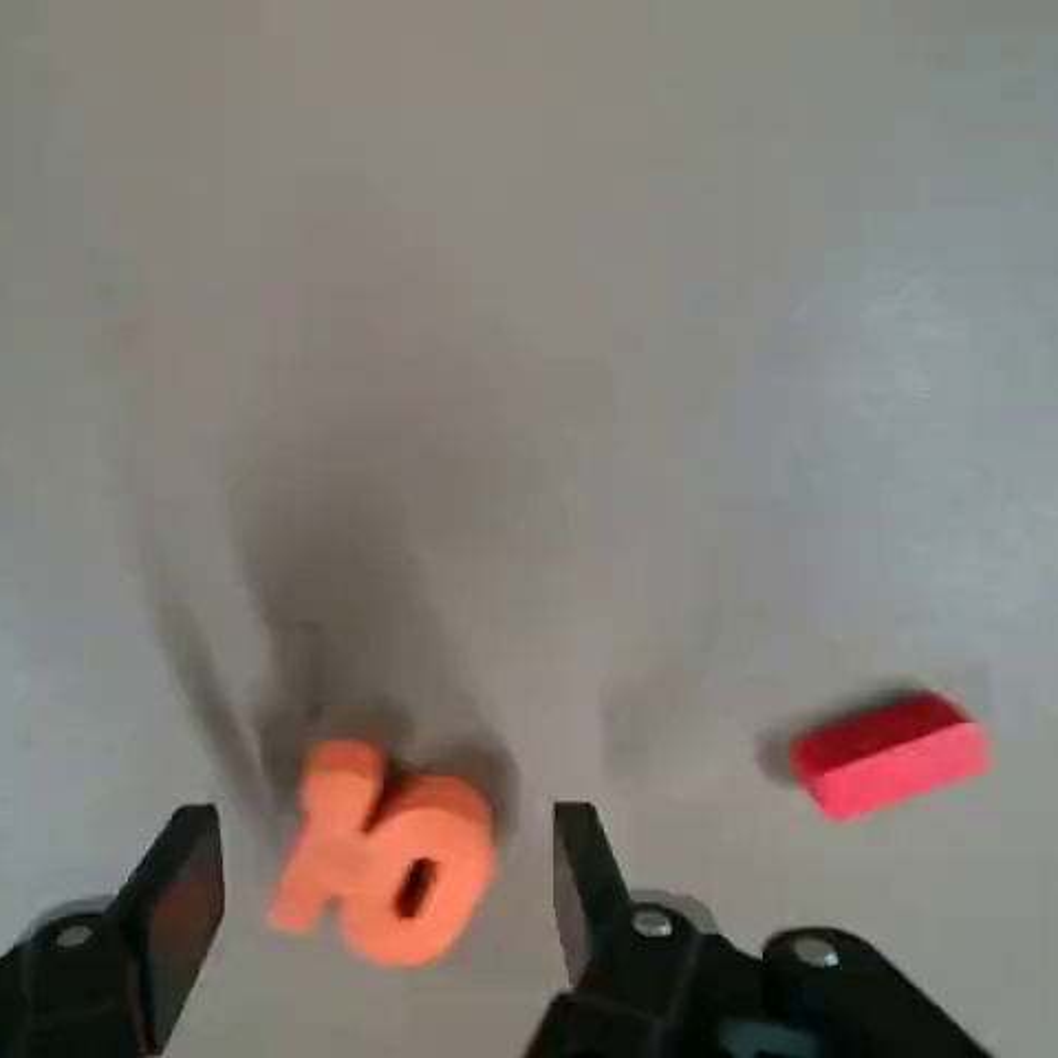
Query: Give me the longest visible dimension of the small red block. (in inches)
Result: 1.3
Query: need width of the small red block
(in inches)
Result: 0.7
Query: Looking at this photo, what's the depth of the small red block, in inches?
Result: 6.3
